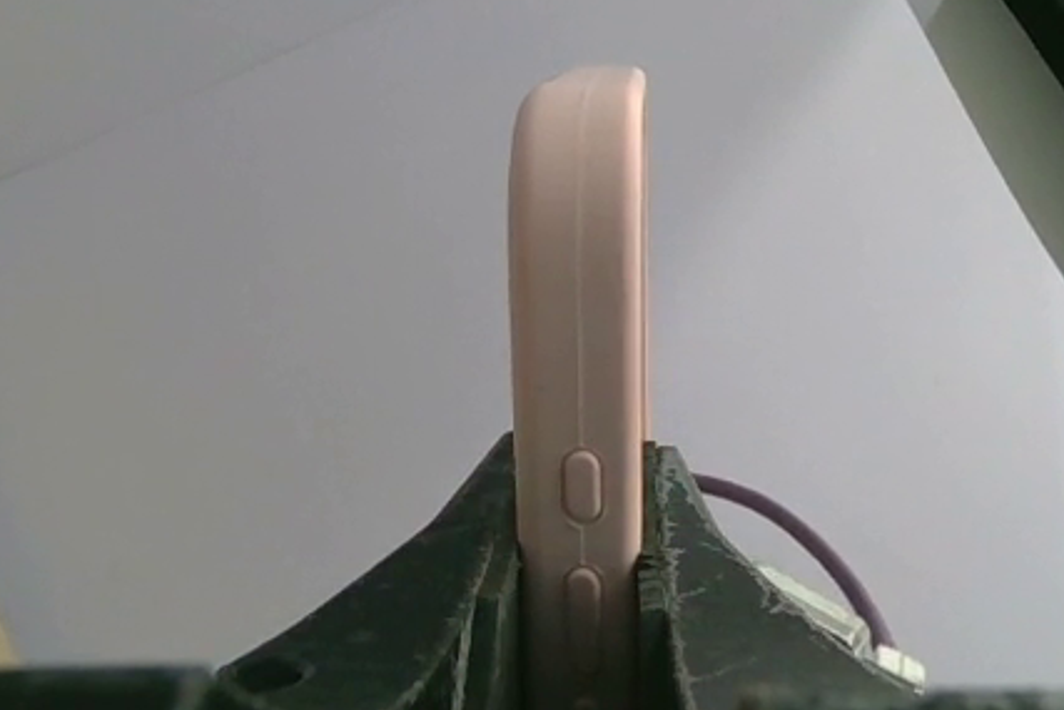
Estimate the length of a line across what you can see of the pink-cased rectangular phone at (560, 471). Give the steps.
Actual size ≈ 1.2 cm
Endpoints: (516, 472), (641, 471)
Apparent size = √((641 − 516)² + (472 − 471)²) = 125 px
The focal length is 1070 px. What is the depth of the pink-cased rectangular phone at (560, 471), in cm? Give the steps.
Distance = focal length × actual size / apparent size = 1070 × 1.2 / 125 = 10.3 cm
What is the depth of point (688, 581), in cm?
9.4
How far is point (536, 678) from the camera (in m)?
0.106
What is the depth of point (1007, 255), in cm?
97.1
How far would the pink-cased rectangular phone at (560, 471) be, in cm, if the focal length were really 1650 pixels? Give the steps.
Distance = focal length × actual size / apparent size = 1650 × 1.2 / 125 = 15.8 cm
